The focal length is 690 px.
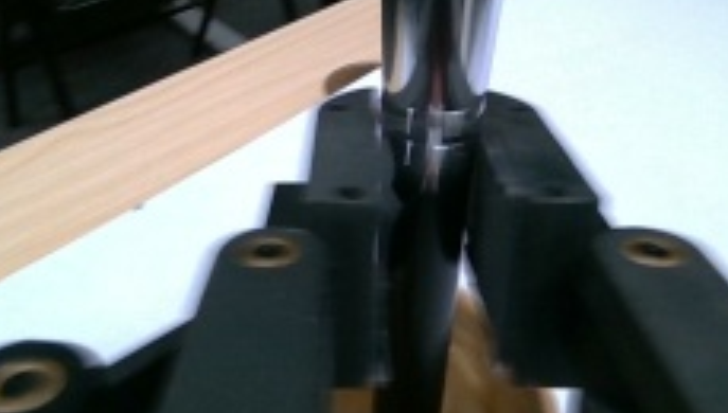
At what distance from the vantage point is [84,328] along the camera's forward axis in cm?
22.4

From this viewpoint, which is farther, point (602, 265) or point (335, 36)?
point (335, 36)

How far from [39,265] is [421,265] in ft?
0.613

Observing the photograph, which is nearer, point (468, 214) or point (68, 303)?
point (468, 214)

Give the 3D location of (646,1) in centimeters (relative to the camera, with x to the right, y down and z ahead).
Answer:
(16.9, -12.3, 40.0)

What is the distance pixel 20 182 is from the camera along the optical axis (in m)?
0.307

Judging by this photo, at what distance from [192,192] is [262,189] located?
27 millimetres

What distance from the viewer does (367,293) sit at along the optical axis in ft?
0.274

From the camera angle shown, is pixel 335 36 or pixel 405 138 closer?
pixel 405 138

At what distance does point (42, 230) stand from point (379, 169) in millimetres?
239

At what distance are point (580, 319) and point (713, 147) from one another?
25.3 cm

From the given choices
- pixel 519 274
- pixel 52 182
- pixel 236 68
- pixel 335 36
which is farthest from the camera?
pixel 335 36

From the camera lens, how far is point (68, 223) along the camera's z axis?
0.288 meters

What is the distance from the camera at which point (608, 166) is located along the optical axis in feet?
0.933

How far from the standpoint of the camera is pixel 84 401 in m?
0.059

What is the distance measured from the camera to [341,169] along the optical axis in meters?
0.087

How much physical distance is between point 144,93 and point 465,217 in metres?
0.297

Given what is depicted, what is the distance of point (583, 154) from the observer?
0.955 ft

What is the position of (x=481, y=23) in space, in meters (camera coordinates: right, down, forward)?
(0.015, -0.023, 0.086)

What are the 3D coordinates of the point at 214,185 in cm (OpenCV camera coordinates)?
(-5.9, -0.9, 27.6)

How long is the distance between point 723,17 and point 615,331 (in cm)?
38.7

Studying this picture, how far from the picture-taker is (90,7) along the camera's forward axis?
924mm

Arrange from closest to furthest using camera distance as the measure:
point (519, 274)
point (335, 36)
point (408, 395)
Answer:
point (519, 274)
point (408, 395)
point (335, 36)
